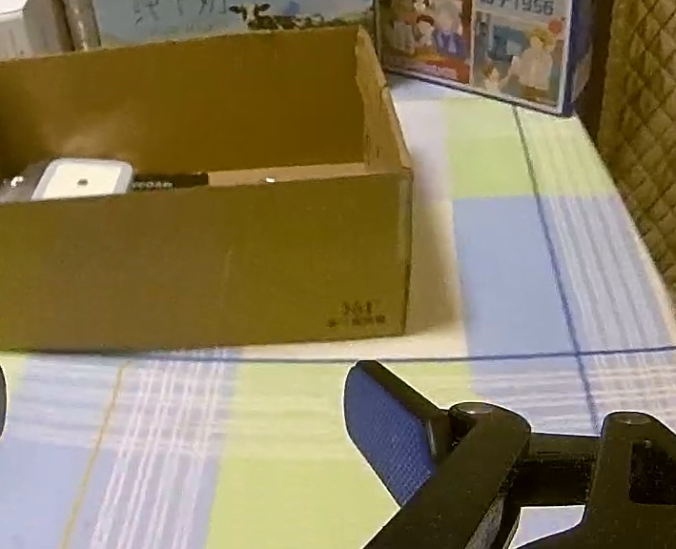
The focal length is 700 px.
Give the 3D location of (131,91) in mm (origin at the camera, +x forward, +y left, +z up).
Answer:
(554, 167, 150)

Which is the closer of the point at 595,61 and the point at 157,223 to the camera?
the point at 157,223

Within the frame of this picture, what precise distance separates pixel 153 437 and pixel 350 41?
33.3 cm

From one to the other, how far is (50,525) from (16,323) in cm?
14.5

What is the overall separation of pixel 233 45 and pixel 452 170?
0.712ft

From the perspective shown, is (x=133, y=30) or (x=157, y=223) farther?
(x=133, y=30)

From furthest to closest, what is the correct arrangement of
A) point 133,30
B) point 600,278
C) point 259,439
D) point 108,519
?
1. point 133,30
2. point 600,278
3. point 259,439
4. point 108,519

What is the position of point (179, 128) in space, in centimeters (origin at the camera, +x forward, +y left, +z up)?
(58.1, 13.2, 12.3)

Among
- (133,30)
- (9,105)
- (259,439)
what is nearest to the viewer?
(259,439)

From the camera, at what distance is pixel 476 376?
0.443 metres

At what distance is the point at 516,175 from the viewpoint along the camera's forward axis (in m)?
0.606

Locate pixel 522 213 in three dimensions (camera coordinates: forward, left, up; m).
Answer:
(0.567, -0.152, 0.047)

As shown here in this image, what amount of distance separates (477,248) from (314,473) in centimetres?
22.6

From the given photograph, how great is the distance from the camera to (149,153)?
1.952 ft

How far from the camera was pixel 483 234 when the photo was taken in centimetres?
54.7

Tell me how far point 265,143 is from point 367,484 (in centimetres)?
32.2

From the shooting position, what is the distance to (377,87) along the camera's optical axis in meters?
0.471

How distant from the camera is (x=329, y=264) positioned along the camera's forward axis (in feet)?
1.377

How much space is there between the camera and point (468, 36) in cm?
67.7

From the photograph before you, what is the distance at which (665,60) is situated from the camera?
72.3cm

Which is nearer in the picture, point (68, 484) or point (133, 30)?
point (68, 484)

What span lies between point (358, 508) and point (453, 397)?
0.096 m

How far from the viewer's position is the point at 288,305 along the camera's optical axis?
44.0 centimetres
